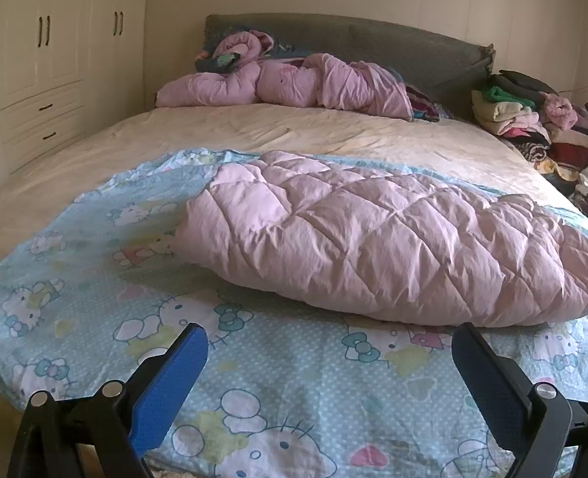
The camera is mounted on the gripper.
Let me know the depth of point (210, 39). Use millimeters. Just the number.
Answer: 1525
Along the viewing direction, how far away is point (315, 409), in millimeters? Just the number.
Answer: 221
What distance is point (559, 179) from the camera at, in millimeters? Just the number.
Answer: 1271
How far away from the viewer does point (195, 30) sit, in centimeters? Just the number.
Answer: 199.1
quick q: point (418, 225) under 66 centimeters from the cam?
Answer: yes
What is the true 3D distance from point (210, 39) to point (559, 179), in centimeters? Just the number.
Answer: 233.2
